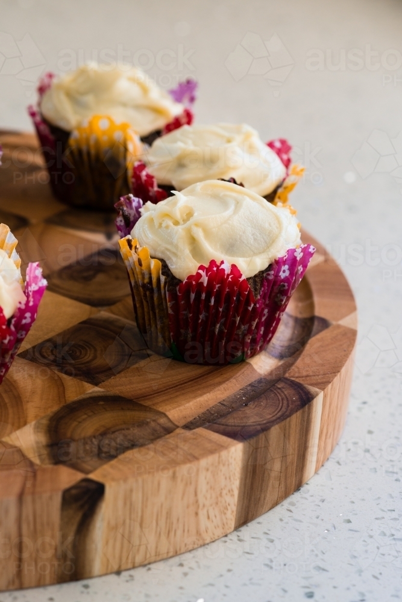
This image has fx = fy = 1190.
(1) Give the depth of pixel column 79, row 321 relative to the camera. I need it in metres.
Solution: It's 0.510 metres away.
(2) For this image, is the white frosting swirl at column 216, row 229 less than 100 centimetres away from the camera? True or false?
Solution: True
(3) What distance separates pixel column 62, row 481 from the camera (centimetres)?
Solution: I'd estimate 40.9 centimetres.
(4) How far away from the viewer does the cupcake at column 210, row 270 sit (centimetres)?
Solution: 46.0 centimetres.
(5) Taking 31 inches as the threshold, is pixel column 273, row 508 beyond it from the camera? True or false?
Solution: False
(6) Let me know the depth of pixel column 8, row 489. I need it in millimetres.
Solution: Its depth is about 405 millimetres.
